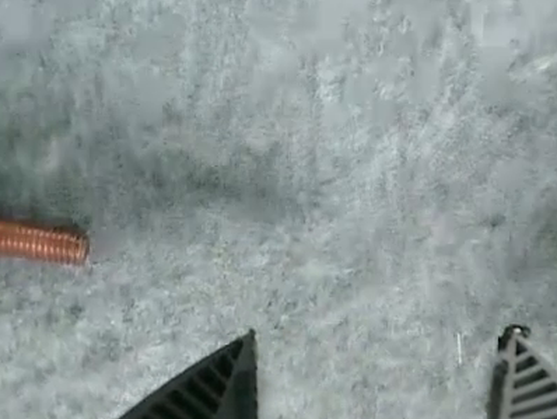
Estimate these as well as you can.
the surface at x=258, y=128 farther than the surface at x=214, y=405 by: 74 mm
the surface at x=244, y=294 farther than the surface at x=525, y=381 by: 77 mm
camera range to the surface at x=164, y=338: 179 mm
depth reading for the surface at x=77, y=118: 179 mm
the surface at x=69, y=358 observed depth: 177 mm
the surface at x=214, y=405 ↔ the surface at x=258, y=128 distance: 94 mm
